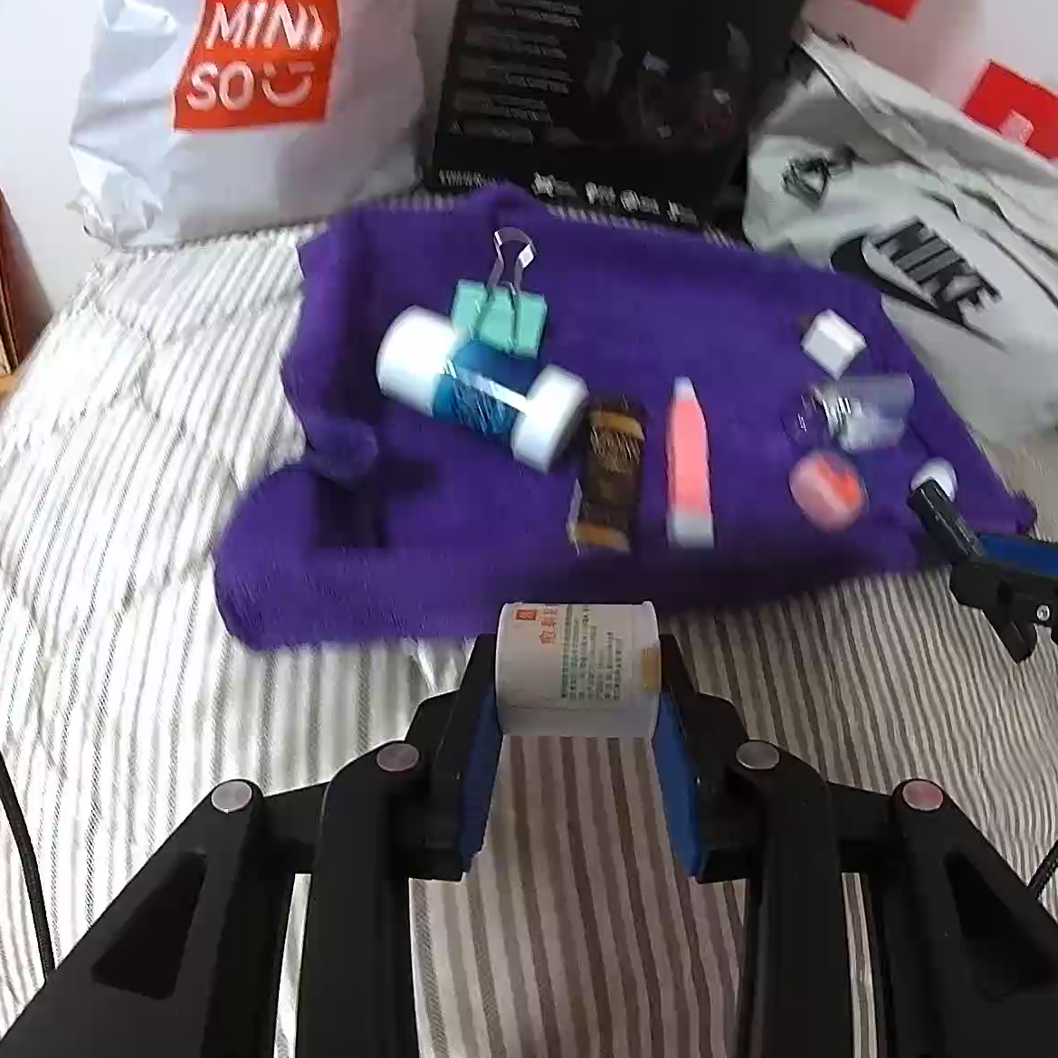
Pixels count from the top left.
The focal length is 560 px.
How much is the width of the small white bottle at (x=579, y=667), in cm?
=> ~3cm.
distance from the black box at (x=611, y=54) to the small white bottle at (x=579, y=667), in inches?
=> ~14in.
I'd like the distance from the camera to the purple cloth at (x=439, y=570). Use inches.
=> ~6in.
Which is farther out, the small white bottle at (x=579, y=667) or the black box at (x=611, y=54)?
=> The black box.
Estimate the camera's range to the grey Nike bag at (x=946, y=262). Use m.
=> ~0.29m.
